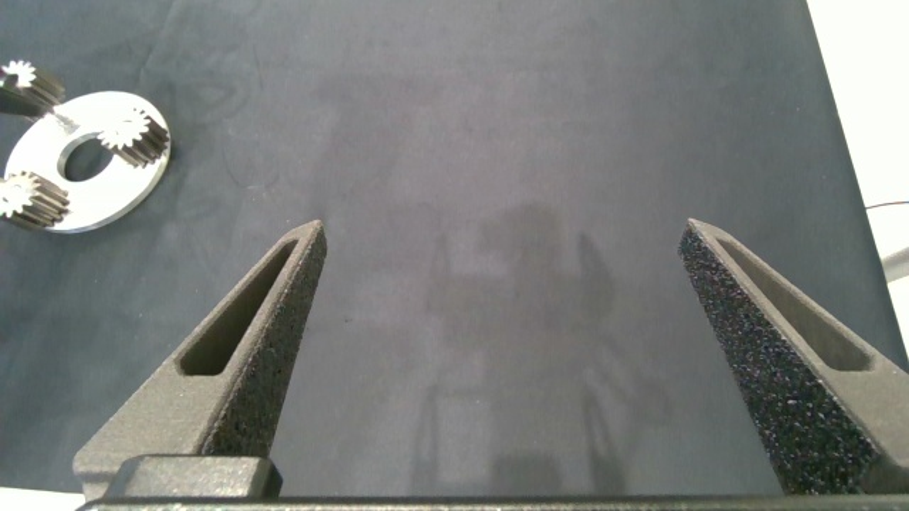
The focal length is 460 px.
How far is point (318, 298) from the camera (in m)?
0.342
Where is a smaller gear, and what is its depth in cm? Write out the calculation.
Location: (33, 198)
Edges: (34, 175), (34, 227)
Size in the image = 227 - 175 = 52 px
Real size ≈ 4.1 cm
Depth = focal length · real size / size in the image = 460 · 4.1 / 52 = 36.3 cm
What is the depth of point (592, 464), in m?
0.288
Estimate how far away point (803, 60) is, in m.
0.386
